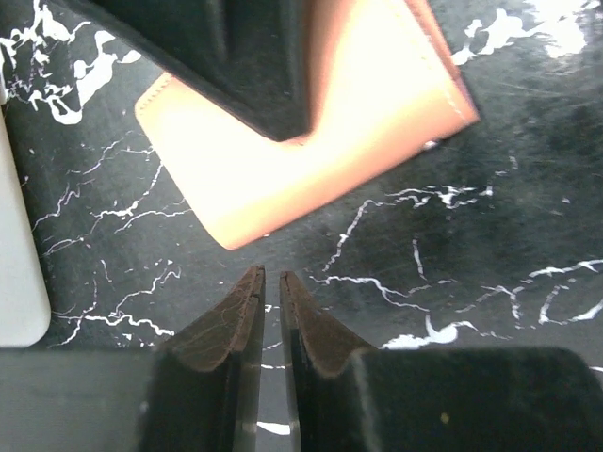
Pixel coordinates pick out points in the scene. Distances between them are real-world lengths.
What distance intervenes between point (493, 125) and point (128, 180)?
0.522 feet

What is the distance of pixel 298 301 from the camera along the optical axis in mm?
107

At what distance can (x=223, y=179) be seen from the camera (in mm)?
157

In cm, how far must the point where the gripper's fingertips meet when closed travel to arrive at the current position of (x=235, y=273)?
4.5

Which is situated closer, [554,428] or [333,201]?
[554,428]

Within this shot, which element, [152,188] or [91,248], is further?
[91,248]

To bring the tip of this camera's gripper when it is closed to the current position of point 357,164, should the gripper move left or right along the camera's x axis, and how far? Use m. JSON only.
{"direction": "right", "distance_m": 0.031}

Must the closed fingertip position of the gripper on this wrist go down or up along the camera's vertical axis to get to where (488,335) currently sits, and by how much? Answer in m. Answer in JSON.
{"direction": "down", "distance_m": 0.023}

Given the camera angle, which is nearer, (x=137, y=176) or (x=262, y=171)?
(x=262, y=171)

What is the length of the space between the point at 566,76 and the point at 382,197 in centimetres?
6.7

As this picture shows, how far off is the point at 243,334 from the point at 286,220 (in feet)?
0.27

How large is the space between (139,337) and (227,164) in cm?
12.8

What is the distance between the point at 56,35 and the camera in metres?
0.19

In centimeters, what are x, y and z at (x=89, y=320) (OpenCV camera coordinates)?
(-12.8, 5.7, 23.6)

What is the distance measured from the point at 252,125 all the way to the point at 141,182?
90 mm

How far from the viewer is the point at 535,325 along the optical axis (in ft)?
0.50

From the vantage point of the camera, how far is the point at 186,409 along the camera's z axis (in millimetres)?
45

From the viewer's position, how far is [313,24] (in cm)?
13.1

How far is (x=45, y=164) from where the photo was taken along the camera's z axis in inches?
8.33

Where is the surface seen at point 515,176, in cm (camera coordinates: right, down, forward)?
(7.1, -1.6, 14.0)

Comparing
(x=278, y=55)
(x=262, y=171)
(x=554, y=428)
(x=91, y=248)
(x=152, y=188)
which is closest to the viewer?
(x=554, y=428)

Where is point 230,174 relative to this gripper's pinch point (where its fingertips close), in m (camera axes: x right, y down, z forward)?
(-0.016, -0.039, 0.007)

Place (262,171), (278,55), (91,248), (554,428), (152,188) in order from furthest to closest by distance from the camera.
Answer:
(91,248), (152,188), (262,171), (278,55), (554,428)

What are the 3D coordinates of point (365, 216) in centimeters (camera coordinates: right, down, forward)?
(2.4, -0.4, 16.1)

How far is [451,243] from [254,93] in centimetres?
8.9

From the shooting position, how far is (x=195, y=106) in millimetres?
154

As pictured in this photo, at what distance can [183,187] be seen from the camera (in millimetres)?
165
